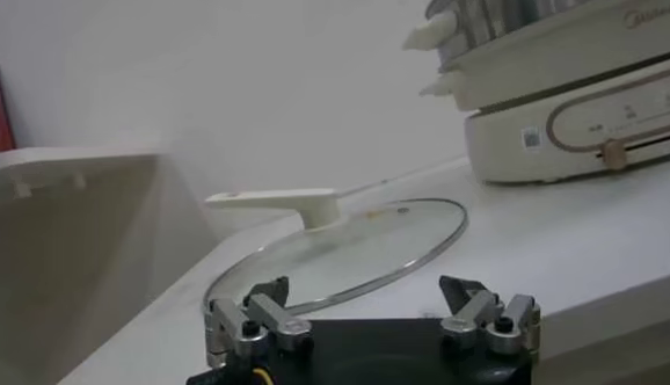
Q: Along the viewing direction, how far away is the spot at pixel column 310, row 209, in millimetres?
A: ~400 millimetres
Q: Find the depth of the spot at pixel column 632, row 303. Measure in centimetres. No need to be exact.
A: ~18 centimetres
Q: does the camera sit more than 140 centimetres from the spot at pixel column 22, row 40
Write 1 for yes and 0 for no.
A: 0
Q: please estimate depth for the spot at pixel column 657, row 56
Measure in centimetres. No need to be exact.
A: ~31 centimetres
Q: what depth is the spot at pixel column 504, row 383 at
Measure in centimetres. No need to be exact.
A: ~12 centimetres
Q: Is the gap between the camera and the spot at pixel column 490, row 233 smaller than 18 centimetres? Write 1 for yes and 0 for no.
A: 0
